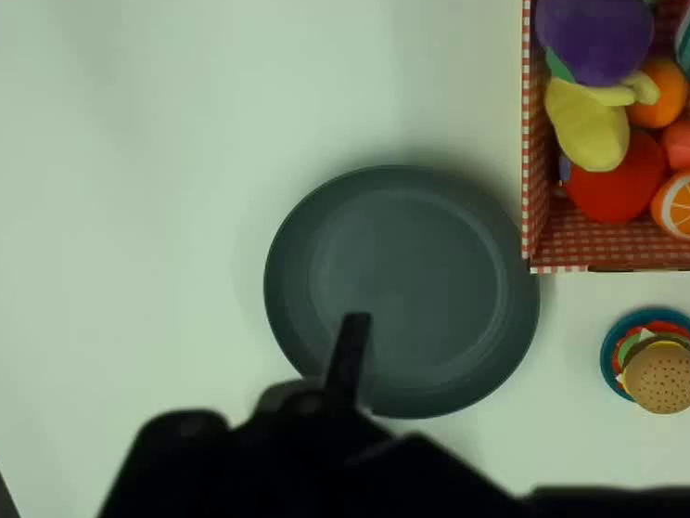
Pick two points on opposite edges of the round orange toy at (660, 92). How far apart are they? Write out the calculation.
Real size ≈ 5.4 cm
Endpoints: (648, 128), (672, 60)
Size in pixels = sqrt((672 - 648)^2 + (128 - 60)^2) = 72 px
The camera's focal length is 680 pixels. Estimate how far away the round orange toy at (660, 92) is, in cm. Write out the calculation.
Depth = focal length * real size / size in pixels = 680 * 5.4 / 72 = 51.0 cm
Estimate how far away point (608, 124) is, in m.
0.47
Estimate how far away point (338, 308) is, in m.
0.66
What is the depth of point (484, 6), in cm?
56.0
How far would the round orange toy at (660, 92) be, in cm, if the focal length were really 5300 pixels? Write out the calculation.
Depth = focal length * real size / size in pixels = 5300 * 5.4 / 72 = 397.5 cm
